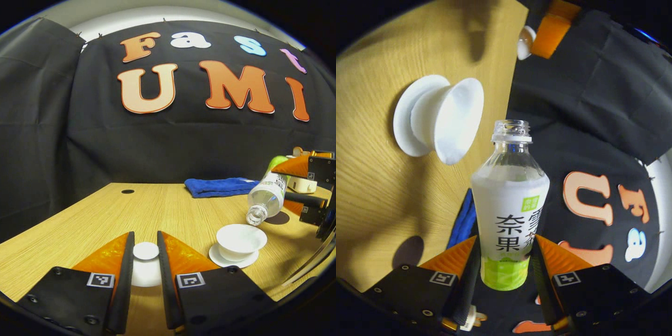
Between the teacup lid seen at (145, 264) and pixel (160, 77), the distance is 84 cm.
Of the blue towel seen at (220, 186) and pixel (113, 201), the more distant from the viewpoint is the blue towel seen at (220, 186).
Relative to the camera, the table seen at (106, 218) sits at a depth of 36 cm.
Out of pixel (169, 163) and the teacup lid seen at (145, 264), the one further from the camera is pixel (169, 163).
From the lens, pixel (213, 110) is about 65 cm away.
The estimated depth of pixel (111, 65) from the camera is 65 cm.
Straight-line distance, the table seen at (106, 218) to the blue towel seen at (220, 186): 45 cm.
